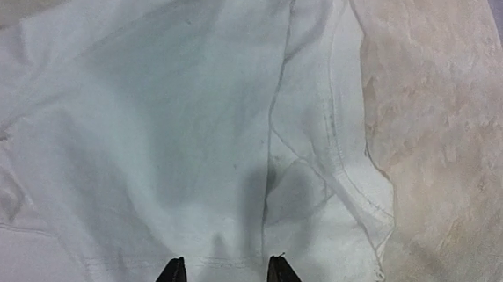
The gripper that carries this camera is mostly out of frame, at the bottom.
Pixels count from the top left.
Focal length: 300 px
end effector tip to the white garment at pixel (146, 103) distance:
12.5 cm
